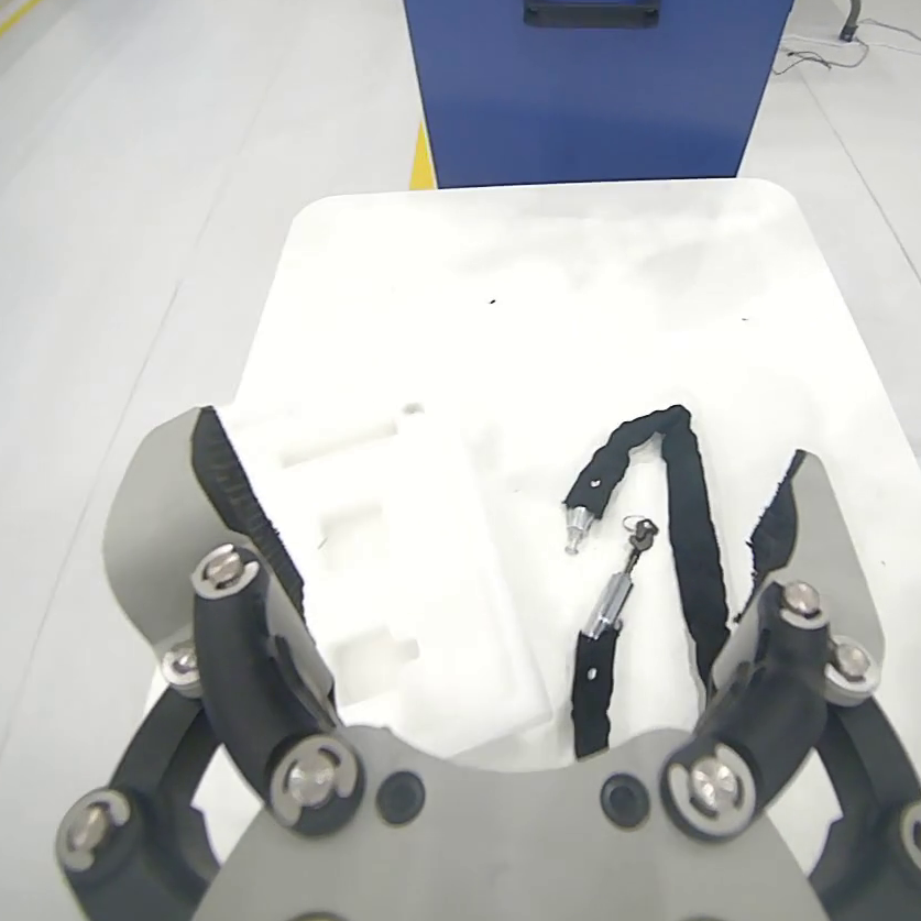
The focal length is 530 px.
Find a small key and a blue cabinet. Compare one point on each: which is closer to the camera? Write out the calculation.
Small key: at (640, 537), depth ≈ 39.3 cm
Blue cabinet: at (600, 50), depth ≈ 56.0 cm
Depths: 39.3 < 56.0
Closer to the camera: small key
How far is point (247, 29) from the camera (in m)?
2.23
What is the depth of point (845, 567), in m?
0.09
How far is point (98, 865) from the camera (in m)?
0.06
